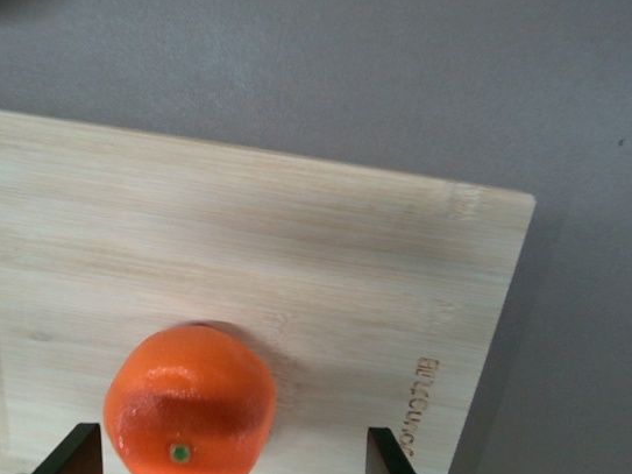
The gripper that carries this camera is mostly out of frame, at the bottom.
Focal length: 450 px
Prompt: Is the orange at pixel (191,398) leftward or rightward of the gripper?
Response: Left.

